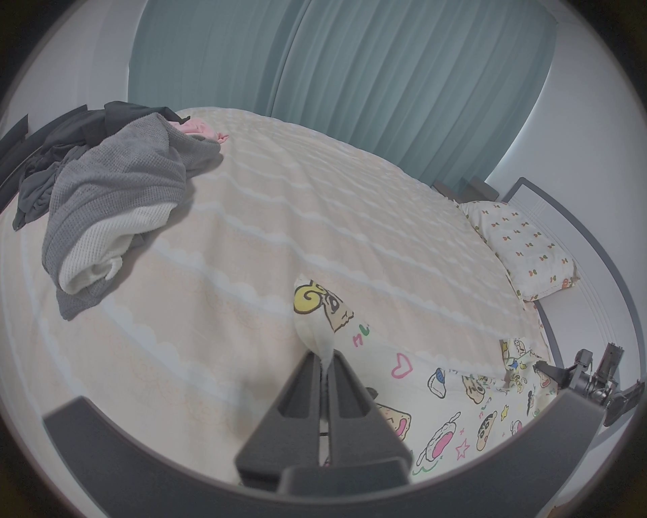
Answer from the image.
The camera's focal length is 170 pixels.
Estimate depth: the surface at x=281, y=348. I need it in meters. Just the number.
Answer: 0.121
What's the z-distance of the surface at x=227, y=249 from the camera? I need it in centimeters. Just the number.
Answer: 16.4
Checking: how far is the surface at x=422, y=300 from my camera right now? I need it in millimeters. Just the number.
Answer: 213
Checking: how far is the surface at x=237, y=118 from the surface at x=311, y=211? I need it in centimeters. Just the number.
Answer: 75.3
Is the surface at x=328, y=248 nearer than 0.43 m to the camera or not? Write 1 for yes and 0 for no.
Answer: 1
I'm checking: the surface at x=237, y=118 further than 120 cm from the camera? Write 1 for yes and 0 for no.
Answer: 0
